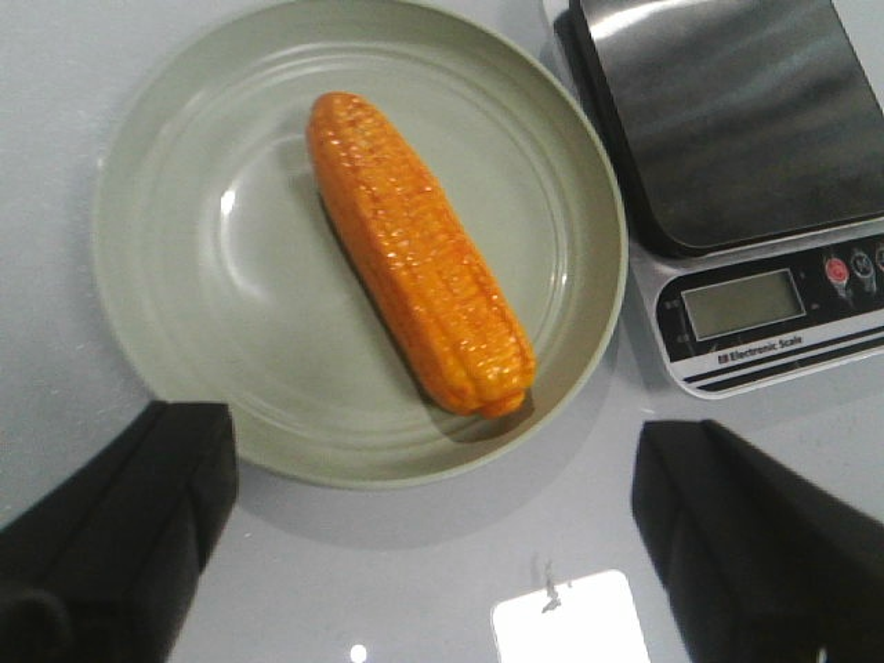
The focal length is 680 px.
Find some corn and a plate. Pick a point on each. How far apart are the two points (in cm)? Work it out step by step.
Corn: at (415, 256), depth ≈ 23.6 cm
Plate: at (192, 276), depth ≈ 25.3 cm
Gap in the image plane ≈ 8.4 cm
Depth gap = 25.3 − 23.6 = 1.7 cm
Straight-line distance = √(gap in the image plane² + depth gap²) = √(8.4² + 1.7²) = 8.6 cm
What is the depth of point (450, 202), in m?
0.29
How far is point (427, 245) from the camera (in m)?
0.24
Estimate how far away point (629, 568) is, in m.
0.27
